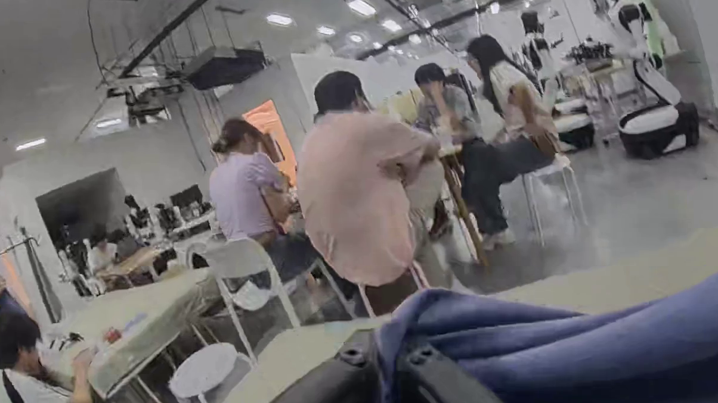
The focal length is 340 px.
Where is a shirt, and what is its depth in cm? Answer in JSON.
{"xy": [355, 210], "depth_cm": 120.4}
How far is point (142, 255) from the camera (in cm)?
270.8
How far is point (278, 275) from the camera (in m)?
1.433
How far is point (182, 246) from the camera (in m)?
2.348
